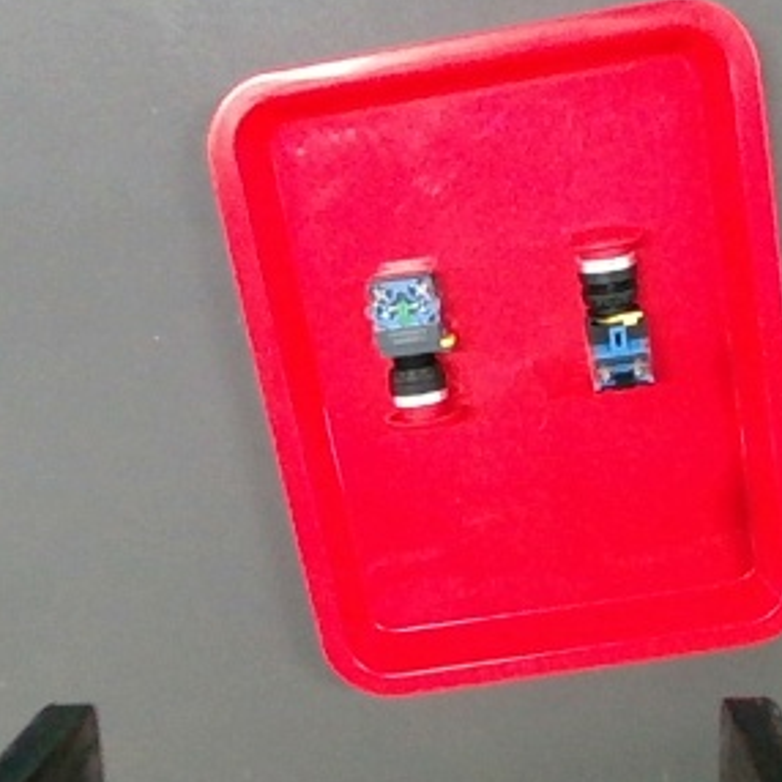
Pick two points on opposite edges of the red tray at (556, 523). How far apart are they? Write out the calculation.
Actual span ~ 33.3 cm
Edge pixels: (471, 35), (577, 667)
Span in the image = sqrt((577 - 471)**2 + (667 - 35)**2) = 641 px
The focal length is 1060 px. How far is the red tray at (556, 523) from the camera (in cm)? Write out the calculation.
Distance = focal length * actual span / span in the image = 1060 * 33.3 / 641 = 55.1 cm
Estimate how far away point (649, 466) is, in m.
0.57
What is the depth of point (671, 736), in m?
0.61
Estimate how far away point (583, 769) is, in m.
0.62
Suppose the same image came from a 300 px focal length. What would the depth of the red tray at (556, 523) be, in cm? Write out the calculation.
Distance = focal length * actual span / span in the image = 300 * 33.3 / 641 = 15.6 cm
